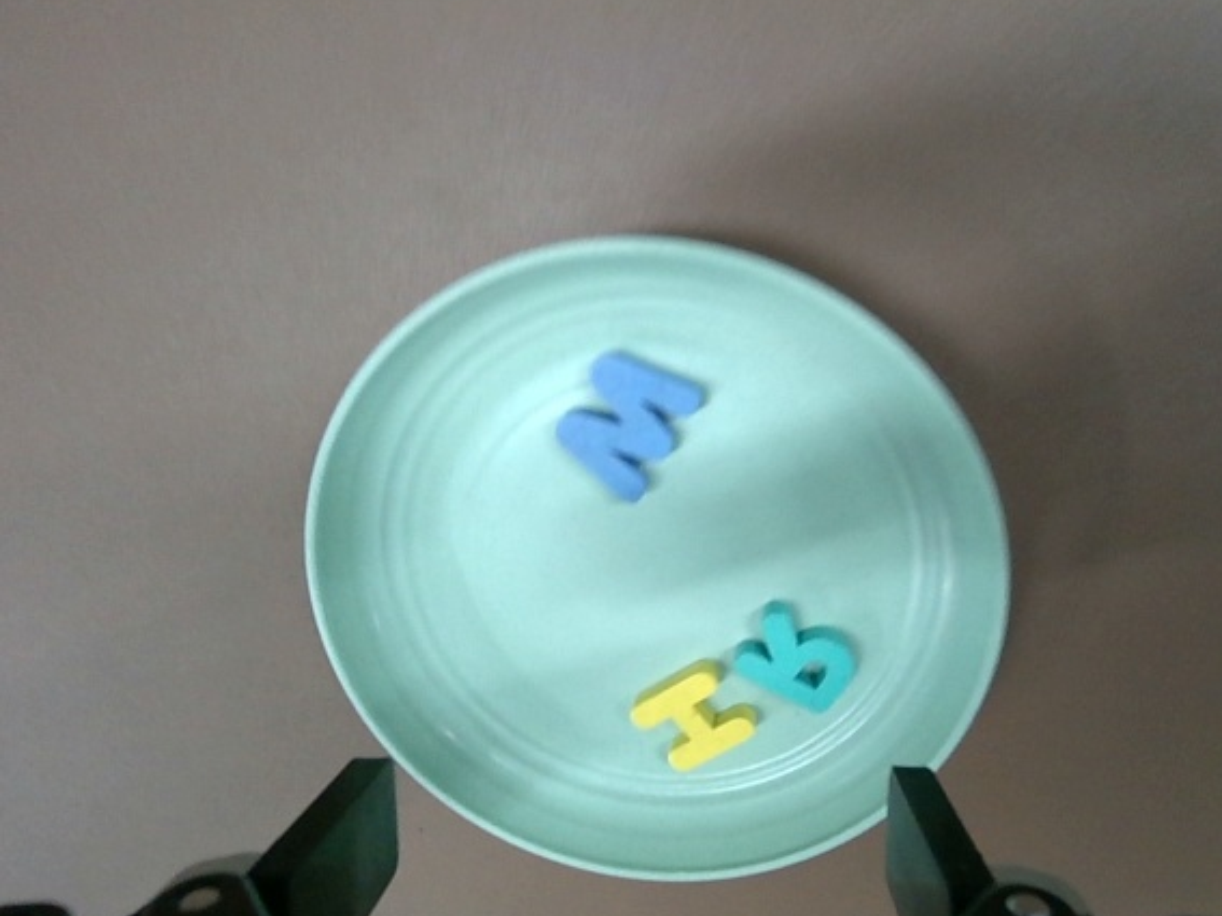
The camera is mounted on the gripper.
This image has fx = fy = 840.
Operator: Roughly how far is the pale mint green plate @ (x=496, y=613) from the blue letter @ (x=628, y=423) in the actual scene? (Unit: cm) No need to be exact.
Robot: 8 cm
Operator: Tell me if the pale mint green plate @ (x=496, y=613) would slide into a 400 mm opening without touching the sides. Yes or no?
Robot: yes
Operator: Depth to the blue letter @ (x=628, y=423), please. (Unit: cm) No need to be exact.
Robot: 24 cm
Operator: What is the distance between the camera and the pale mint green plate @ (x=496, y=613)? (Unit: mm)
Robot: 268 mm
